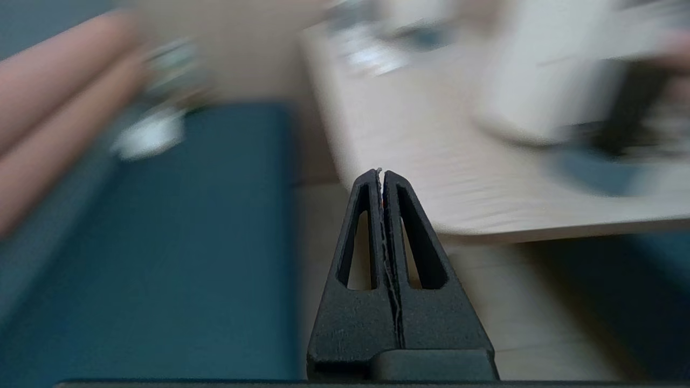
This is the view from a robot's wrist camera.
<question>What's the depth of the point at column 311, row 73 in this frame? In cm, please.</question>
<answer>Approx. 140.0cm</answer>
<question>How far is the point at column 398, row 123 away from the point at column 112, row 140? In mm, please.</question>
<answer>Approx. 803mm</answer>
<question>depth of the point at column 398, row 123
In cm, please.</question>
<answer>Approx. 62.9cm</answer>
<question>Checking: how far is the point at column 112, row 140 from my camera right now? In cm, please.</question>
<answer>Approx. 95.4cm</answer>
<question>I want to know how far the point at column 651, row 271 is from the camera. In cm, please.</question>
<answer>Approx. 83.2cm</answer>
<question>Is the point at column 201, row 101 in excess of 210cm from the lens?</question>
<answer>No</answer>
